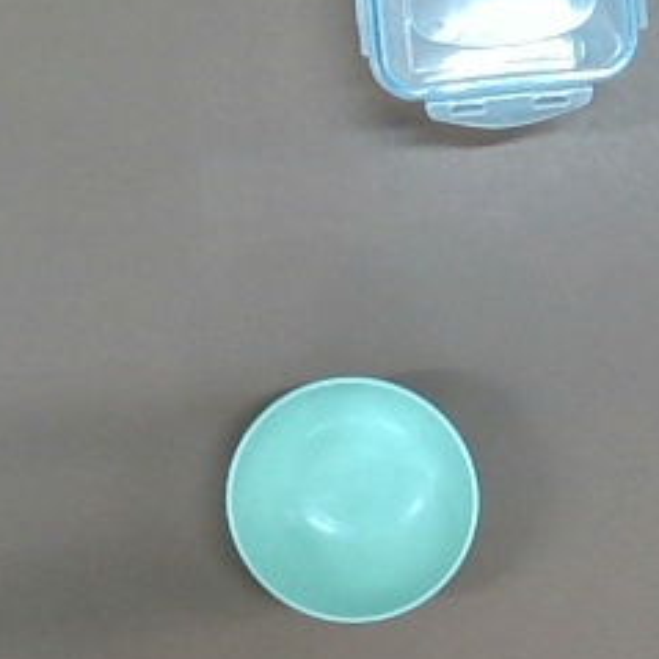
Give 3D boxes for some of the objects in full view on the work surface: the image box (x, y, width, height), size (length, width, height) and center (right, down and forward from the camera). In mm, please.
- mint green bowl: [226, 378, 254, 245]; [132, 132, 29]; [14, 94, 598] mm

